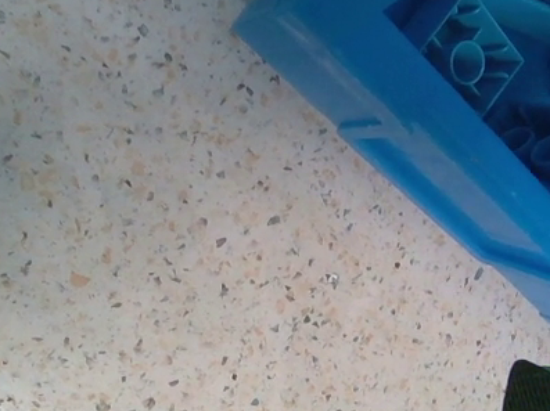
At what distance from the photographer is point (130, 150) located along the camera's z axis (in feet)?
0.49

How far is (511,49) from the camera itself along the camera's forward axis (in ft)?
0.54

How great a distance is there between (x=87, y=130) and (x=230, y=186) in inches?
1.78

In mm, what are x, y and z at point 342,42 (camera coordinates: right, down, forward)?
(14, -34, 112)

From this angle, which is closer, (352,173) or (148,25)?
(148,25)

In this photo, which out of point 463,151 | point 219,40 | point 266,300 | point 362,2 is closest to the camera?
point 362,2

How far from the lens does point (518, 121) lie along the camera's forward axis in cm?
18.5

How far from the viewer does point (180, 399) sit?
168mm

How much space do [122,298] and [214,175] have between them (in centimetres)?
4.5

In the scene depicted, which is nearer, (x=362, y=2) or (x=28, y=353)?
(x=362, y=2)

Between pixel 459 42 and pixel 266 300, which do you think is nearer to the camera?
pixel 459 42

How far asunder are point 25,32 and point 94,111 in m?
0.03

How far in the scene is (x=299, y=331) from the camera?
0.18m

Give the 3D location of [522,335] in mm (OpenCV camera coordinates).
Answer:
(105, 55, 236)

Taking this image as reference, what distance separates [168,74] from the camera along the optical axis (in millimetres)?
150

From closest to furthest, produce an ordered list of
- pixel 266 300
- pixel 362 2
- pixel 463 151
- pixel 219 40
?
pixel 362 2, pixel 463 151, pixel 219 40, pixel 266 300

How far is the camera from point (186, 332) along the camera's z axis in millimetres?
165

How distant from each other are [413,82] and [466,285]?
0.400 ft

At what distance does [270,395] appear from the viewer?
0.18 metres

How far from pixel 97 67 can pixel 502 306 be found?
18.3cm

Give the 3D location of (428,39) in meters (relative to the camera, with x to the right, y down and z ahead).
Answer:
(0.042, -0.046, 0.150)

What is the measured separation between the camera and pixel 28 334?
0.472ft

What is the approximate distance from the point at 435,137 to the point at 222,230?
7.0cm
